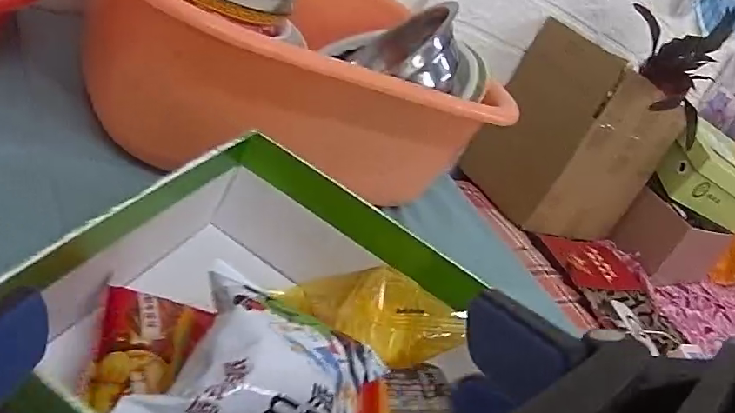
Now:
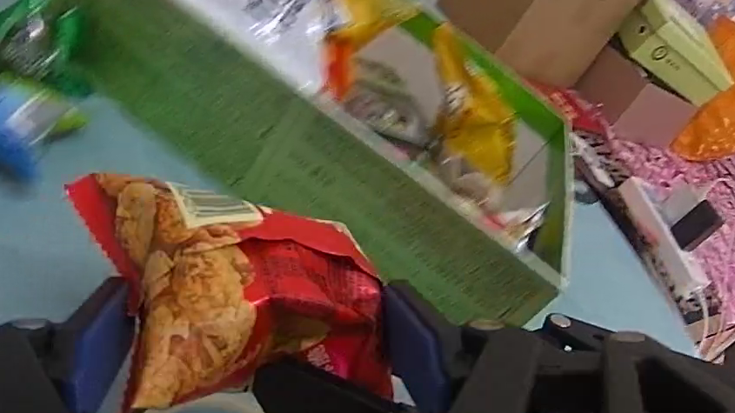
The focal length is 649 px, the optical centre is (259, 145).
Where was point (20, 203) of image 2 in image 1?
out of view
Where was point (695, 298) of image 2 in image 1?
out of view
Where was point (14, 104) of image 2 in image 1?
out of view
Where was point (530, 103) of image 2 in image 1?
hidden
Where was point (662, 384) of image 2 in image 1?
on the gripper
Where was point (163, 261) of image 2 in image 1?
moved
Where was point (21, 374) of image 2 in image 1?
on the gripper
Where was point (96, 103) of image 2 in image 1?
out of view
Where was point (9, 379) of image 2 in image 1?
on the gripper
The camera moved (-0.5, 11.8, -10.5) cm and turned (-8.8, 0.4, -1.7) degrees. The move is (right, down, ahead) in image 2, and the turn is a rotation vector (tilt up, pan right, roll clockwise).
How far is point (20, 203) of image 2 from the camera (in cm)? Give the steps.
Match in image 1: out of view, so can't triangulate
Depth: about 24.5 cm
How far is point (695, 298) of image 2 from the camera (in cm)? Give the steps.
Match in image 1: out of view, so can't triangulate
Depth: about 69.2 cm
